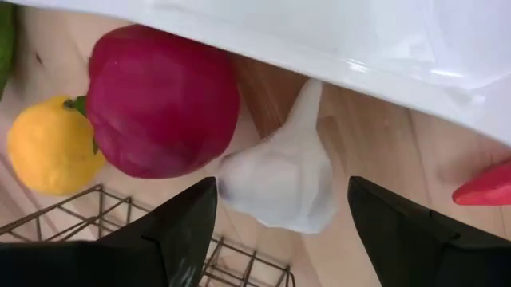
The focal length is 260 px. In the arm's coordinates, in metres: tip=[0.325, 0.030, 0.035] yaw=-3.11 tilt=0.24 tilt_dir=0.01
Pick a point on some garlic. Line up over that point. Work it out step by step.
Garlic: at (283, 179)
Where the gripper would land: (281, 188)
Offset right in the image ~ 0.001 m
Offset up in the image ~ 0.006 m
Image right, in the arm's axes = (cos(yaw), sin(yaw)) = (cos(-3.11), sin(-3.11)) = (-1.000, -0.032)
Image up, in the arm's axes = (-sin(yaw), cos(yaw)) = (0.032, -1.000)
Move = offset right * image right + offset up * image up = 0.001 * (-1.000, -0.032) + 0.006 * (0.032, -1.000) = (-0.001, -0.006) m
New position = tip + move = (0.325, 0.030) + (-0.001, -0.006) = (0.324, 0.024) m
Distance to move = sqrt((-0.001)**2 + (-0.006)**2) = 0.006 m
Already lined up (within 0.02 m)? 0.006 < 0.02, so yes
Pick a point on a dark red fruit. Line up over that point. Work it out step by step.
Dark red fruit: at (160, 99)
Where the gripper would land: (281, 188)
Offset right in the image ~ -0.042 m
Offset up in the image ~ 0.038 m
Image right, in the arm's axes = (cos(yaw), sin(yaw)) = (cos(-3.11), sin(-3.11)) = (-1.000, -0.032)
Image up, in the arm's axes = (-sin(yaw), cos(yaw)) = (0.032, -1.000)
Move = offset right * image right + offset up * image up = -0.042 * (-1.000, -0.032) + 0.038 * (0.032, -1.000) = (0.043, -0.037) m
New position = tip + move = (0.325, 0.030) + (0.043, -0.037) = (0.368, -0.007) m
Distance to move = sqrt(0.043**2 + (-0.037)**2) = 0.057 m
Already lined up (within 0.02 m)? 0.057 >= 0.02, so no
